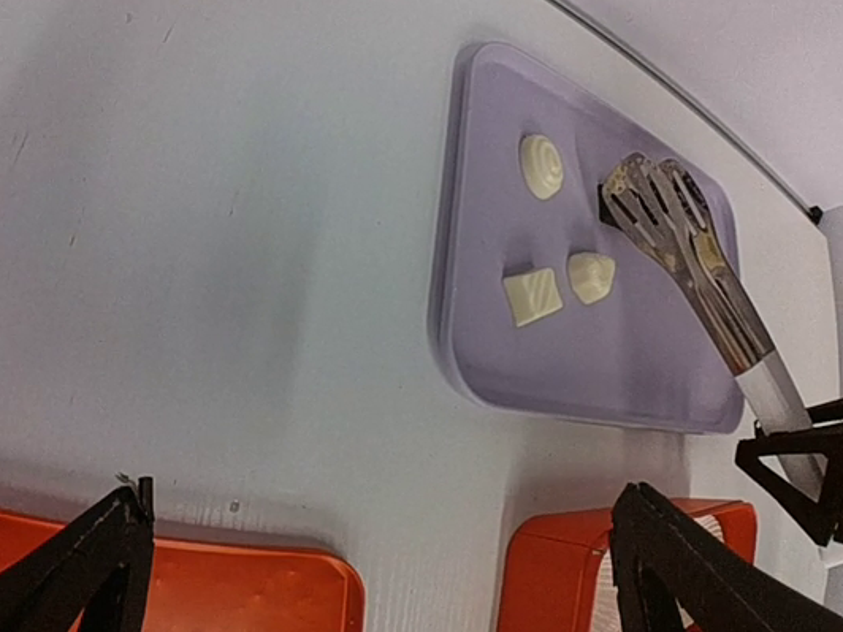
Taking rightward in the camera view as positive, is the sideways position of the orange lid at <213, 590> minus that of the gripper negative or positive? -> negative
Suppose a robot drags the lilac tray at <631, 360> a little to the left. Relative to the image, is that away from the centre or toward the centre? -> toward the centre
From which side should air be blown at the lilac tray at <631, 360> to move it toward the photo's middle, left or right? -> right
